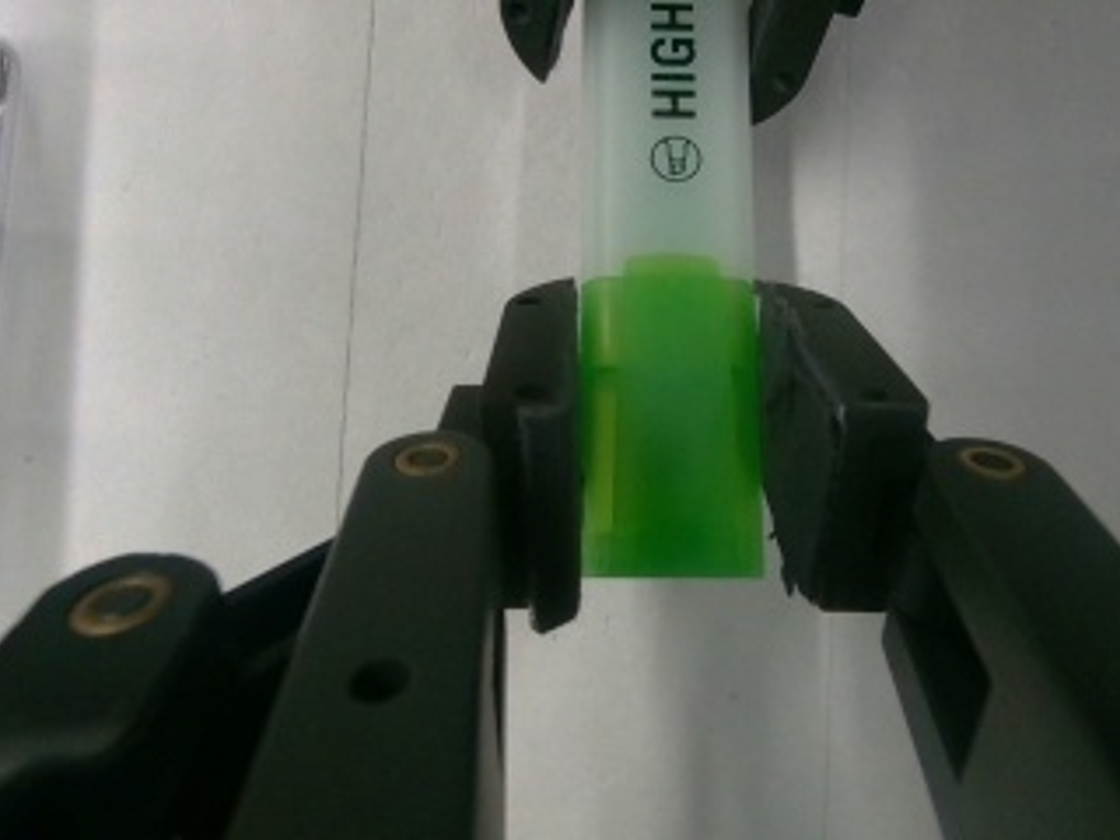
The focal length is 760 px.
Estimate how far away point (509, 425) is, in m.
0.078
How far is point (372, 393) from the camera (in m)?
0.147
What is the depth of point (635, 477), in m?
0.091
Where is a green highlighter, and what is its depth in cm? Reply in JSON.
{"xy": [670, 358], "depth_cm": 8.9}
